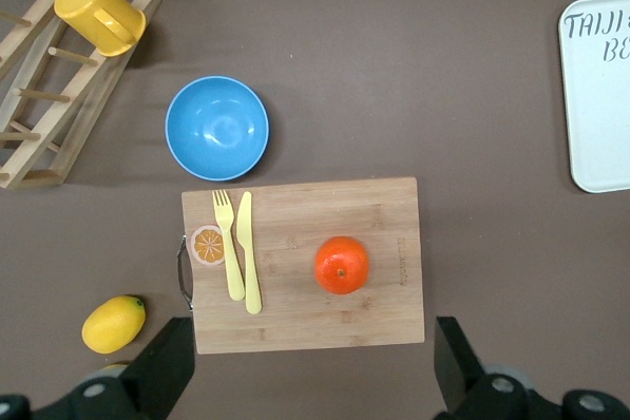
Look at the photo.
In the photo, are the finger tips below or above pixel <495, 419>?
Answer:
Above.
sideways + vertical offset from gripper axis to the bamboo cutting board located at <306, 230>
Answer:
Left: 39 millimeters, down: 56 millimeters.
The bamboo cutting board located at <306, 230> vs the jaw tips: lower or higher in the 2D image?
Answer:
Higher.
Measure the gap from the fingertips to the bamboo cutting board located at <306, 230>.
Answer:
410 millimeters.
